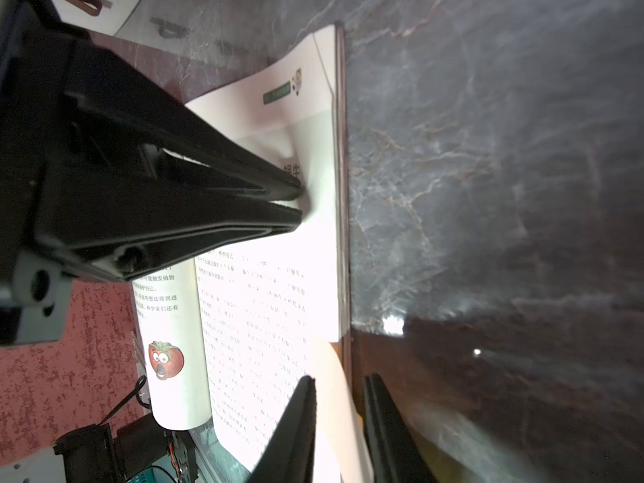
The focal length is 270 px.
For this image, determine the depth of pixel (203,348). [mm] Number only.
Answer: 262
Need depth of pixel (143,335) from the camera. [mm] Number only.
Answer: 255
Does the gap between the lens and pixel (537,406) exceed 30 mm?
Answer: Yep.
